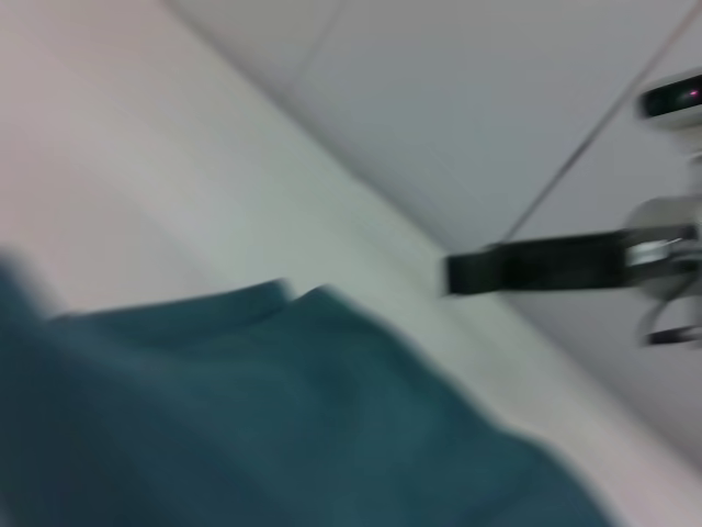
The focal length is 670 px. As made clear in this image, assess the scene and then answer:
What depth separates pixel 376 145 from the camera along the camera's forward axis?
897 mm

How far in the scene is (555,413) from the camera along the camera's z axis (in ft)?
2.05

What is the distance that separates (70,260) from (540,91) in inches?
24.82

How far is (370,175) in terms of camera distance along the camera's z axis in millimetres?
901

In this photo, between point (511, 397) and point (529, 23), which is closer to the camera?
point (511, 397)

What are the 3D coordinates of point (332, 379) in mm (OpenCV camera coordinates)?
(-6, 64, 387)

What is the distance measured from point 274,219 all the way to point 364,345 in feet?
0.60

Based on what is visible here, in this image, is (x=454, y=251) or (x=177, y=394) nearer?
(x=177, y=394)

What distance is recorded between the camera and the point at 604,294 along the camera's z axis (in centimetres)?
77.1

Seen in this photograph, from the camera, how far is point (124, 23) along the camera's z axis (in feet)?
2.84

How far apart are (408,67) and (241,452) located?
27.24 inches

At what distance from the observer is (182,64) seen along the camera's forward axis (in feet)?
2.90

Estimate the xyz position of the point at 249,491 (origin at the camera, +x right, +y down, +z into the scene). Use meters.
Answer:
(-0.038, 0.089, 0.269)

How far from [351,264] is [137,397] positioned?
358 mm

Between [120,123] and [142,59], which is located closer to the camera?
[120,123]

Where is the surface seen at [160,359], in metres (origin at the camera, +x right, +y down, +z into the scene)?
(-0.083, 0.042, 0.306)

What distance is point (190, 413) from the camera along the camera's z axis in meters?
0.29

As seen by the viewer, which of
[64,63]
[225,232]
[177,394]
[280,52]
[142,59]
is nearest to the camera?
[177,394]

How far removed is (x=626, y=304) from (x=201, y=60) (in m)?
0.67

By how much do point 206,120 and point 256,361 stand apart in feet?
1.42

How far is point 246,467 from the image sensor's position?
0.28 m

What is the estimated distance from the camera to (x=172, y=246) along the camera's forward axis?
41.4 cm

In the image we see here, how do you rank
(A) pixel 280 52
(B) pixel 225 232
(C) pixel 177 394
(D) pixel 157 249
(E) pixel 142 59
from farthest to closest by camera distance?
(A) pixel 280 52, (E) pixel 142 59, (B) pixel 225 232, (D) pixel 157 249, (C) pixel 177 394
